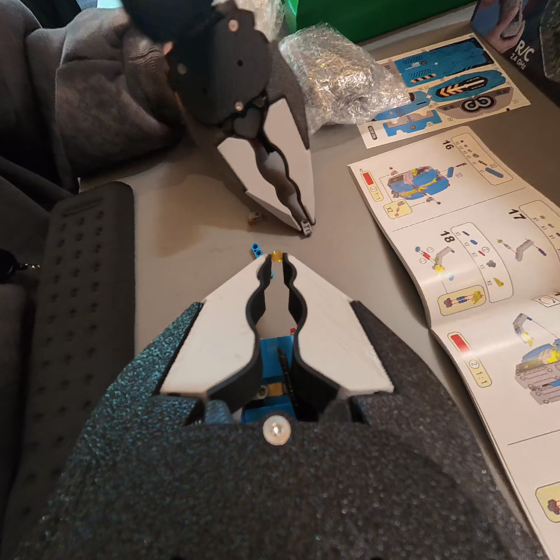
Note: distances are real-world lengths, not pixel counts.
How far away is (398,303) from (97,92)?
0.362 m

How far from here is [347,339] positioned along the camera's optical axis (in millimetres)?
78

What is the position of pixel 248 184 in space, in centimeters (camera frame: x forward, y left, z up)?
(20.6, 2.7, 8.4)

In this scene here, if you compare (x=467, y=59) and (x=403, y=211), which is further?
(x=467, y=59)

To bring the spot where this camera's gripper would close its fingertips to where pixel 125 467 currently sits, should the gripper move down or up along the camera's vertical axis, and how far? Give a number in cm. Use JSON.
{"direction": "down", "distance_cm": 5.2}

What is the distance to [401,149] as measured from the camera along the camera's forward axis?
0.250m

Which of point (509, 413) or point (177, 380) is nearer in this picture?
point (177, 380)

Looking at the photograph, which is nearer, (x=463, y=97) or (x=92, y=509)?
(x=92, y=509)

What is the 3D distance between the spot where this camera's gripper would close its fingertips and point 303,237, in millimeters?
92

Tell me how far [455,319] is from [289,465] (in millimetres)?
196

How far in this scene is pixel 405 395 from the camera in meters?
0.062

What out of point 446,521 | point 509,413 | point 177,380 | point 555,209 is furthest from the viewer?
point 555,209

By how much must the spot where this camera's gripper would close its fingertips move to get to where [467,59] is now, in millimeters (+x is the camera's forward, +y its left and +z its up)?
(123, -221, 243)

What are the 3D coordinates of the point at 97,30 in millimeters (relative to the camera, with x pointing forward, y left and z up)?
(218, 170, 232)

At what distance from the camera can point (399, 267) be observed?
21.3 cm

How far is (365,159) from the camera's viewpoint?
0.833ft

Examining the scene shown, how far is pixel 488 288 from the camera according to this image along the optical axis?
18.2 centimetres

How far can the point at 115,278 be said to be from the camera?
0.234 metres

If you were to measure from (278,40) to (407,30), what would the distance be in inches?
6.72

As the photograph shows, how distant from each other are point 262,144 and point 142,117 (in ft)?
0.487

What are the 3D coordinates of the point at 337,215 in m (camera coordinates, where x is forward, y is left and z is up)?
(0.240, -0.058, 0.065)

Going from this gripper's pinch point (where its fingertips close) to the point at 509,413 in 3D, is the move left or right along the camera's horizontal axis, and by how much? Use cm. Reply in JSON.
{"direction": "right", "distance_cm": 15.5}

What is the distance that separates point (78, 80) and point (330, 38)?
0.269 meters

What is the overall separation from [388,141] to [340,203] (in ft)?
0.305

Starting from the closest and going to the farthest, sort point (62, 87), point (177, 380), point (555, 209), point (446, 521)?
point (446, 521), point (177, 380), point (555, 209), point (62, 87)

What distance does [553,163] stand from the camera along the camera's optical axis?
22.0 cm

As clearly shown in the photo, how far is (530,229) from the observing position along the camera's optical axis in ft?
0.613
